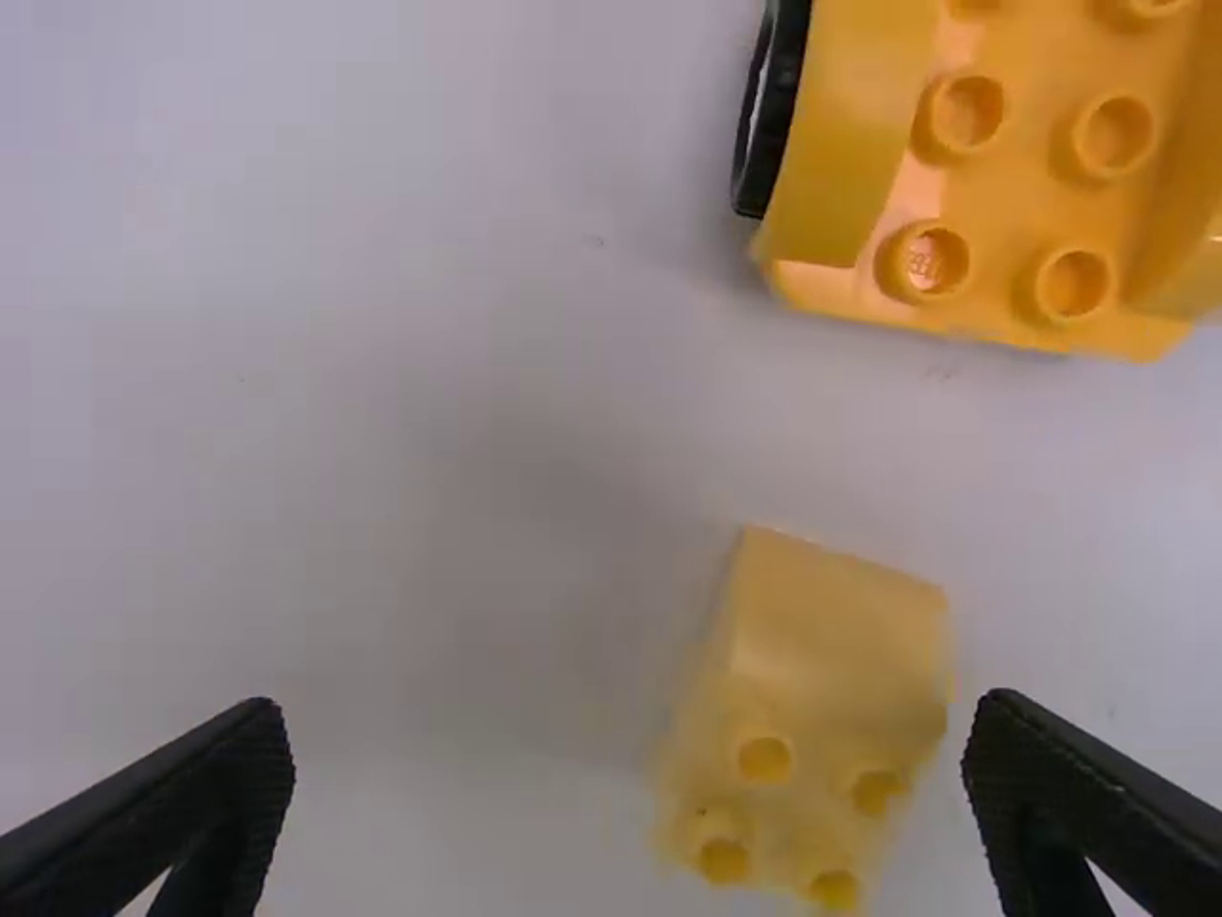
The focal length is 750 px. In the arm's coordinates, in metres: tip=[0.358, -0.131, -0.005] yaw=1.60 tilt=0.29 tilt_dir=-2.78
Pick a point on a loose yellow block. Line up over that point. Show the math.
Loose yellow block: at (816, 669)
Going straight down, the gripper lands at: (646, 652)
Error right in the picture ~ 0.024 m
Error up in the picture ~ 0.007 m (measured in the arm's xy plane; from this camera angle, the point appears below the landing spot)
Picture right, in the arm's axes = (cos(yaw), sin(yaw)) = (cos(1.60), sin(1.60)) = (-0.029, 1.000)
Picture up, in the arm's axes = (-sin(yaw), cos(yaw)) = (-1.000, -0.029)
Move = error right * picture right + error up * picture up = 0.024 * (-0.029, 1.000) + 0.007 * (-1.000, -0.029) = (-0.008, 0.024) m
New position = tip + move = (0.358, -0.131) + (-0.008, 0.024) = (0.350, -0.107) m
Distance to move = sqrt((-0.008)**2 + 0.024**2) = 0.025 m
Lined up to begin with (within 0.02 m)? 0.025 >= 0.02, so no
